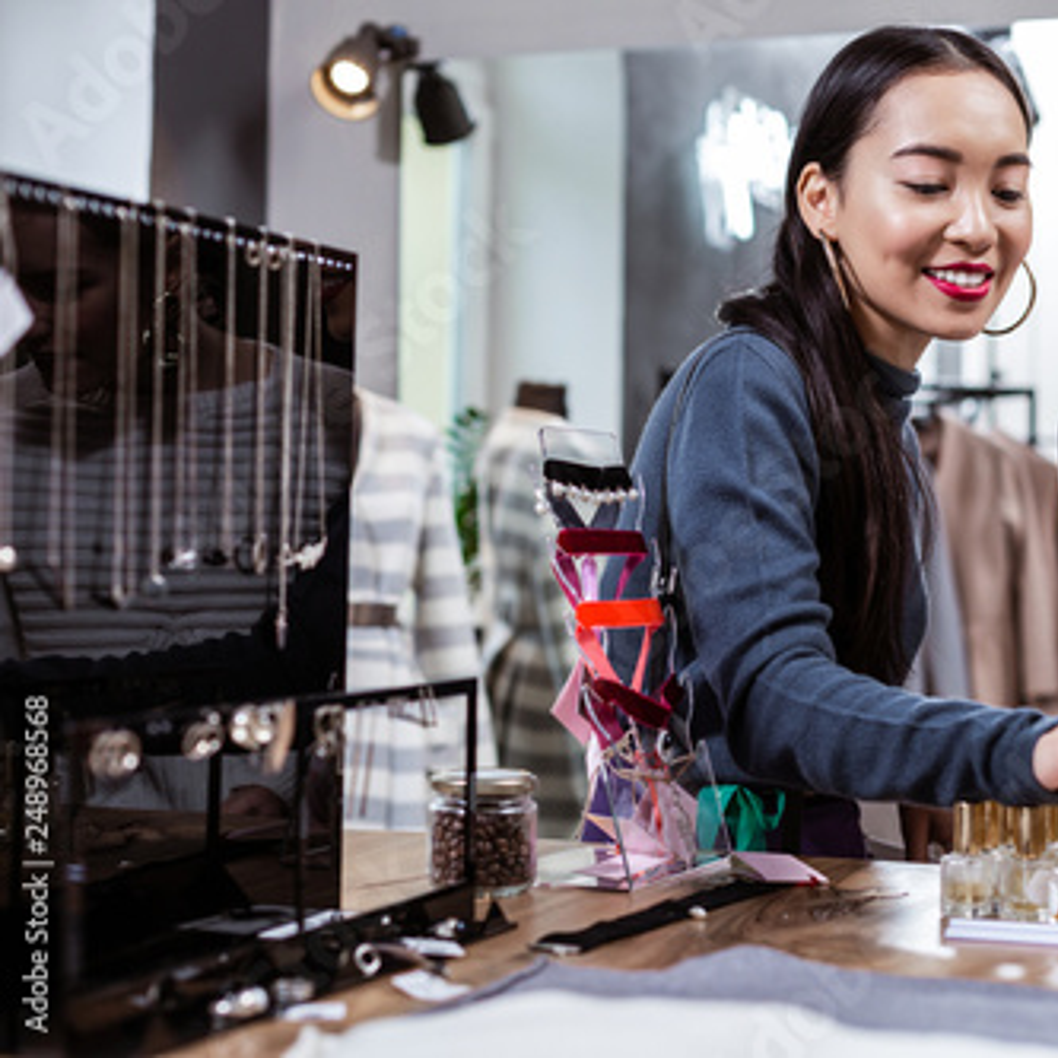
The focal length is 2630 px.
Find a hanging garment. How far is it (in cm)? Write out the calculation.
Location: (405, 617)
Edge pixels: (398, 405), (408, 827)
Apparent size = sqrt((408 - 398)^2 + (827 - 405)^2) = 422 px
Physical size: about 57.7 cm
Distance = focal length * physical size / apparent size = 2630 * 57.7 / 422 = 359.6 cm
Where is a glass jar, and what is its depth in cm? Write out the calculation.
Location: (490, 830)
Edge pixels: (478, 773), (490, 894)
Apparent size = sqrt((490 - 478)^2 + (894 - 773)^2) = 122 px
Physical size: about 8.7 cm
Distance = focal length * physical size / apparent size = 2630 * 8.7 / 122 = 187.5 cm
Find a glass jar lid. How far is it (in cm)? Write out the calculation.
Location: (484, 783)
Edge pixels: (430, 783), (535, 783)
Apparent size = 535 - 430 = 105 px
Physical size: about 7.5 cm
Distance = focal length * physical size / apparent size = 2630 * 7.5 / 105 = 187.9 cm
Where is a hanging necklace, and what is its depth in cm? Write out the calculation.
Location: (65, 408)
Edge pixels: (61, 608), (65, 195)
Apparent size = sqrt((65 - 61)^2 + (608 - 195)^2) = 413 px
Physical size: about 25.9 cm
Distance = focal length * physical size / apparent size = 2630 * 25.9 / 413 = 164.9 cm
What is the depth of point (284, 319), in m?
1.779
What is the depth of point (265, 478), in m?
1.757
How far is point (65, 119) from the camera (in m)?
3.763
